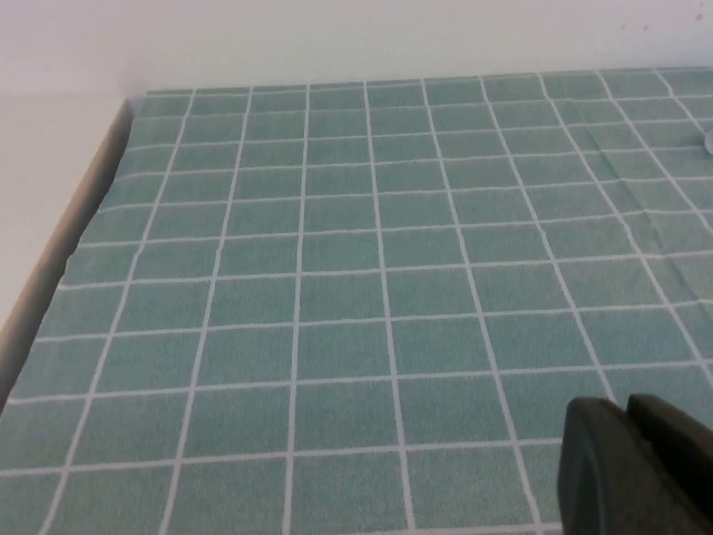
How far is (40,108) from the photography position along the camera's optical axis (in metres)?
0.565

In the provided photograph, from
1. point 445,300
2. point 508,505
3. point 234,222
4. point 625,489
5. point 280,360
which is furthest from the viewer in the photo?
point 234,222

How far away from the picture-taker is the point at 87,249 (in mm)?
412

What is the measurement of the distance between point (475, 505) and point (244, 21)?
43.2 cm

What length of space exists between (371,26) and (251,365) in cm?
34.2

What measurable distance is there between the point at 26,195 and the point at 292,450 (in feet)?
0.950

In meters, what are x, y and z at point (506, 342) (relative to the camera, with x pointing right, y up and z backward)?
(0.073, -0.034, -0.336)

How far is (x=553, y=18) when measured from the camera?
56.4 cm

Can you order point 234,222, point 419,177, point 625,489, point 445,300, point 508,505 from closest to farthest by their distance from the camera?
point 625,489 → point 508,505 → point 445,300 → point 234,222 → point 419,177

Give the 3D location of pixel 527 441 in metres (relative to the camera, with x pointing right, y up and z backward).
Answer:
(0.072, -0.071, -0.290)

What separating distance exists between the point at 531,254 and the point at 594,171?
109 millimetres

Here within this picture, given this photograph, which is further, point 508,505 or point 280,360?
point 280,360

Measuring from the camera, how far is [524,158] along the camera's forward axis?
47.7 cm

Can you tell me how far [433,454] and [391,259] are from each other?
0.136 metres

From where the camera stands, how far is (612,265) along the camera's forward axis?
14.91 inches

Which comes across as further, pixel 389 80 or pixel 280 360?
pixel 389 80

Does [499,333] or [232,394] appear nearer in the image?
[232,394]

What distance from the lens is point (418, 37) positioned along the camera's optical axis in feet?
1.859

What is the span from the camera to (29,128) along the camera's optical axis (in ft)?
1.767

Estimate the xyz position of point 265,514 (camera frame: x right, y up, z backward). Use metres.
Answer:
(-0.037, -0.095, -0.270)

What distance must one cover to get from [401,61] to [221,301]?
12.08 inches

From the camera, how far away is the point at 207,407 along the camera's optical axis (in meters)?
0.313

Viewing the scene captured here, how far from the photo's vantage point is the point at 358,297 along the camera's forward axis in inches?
14.48
